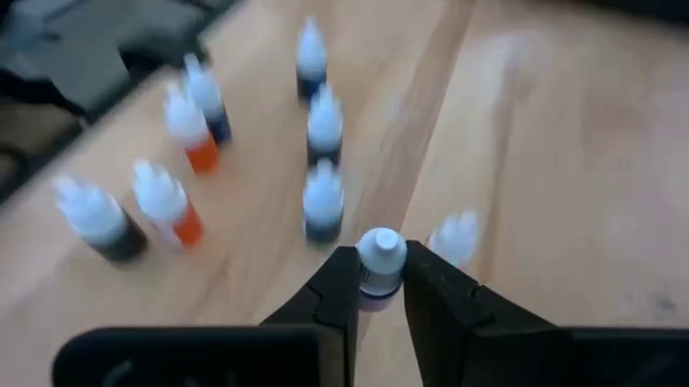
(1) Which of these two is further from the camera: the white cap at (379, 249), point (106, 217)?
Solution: point (106, 217)
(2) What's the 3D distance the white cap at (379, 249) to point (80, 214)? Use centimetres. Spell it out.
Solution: eleven centimetres
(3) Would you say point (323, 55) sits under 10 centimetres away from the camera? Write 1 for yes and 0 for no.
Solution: 0
